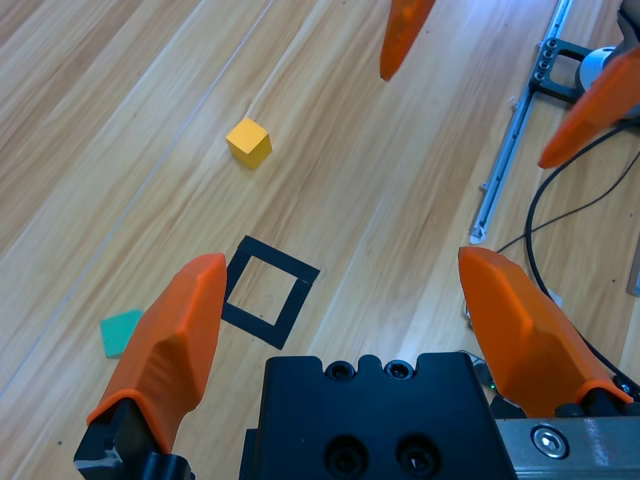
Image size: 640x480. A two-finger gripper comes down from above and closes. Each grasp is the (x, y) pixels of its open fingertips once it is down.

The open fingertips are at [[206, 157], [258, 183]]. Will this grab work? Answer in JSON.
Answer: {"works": false, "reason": "slips"}

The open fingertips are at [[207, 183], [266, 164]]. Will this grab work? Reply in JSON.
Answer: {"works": false, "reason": "slips"}

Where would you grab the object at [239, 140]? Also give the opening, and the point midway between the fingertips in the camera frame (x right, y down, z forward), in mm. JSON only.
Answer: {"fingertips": [[233, 174], [275, 129]], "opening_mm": 84, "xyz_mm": [-83, -119, 509]}

